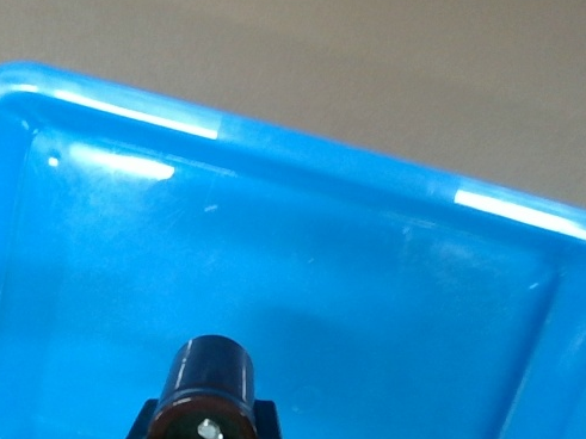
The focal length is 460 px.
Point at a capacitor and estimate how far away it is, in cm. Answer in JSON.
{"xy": [201, 437], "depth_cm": 12.2}
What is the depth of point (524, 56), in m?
0.22
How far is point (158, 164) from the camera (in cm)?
23.2
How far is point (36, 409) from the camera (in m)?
0.26
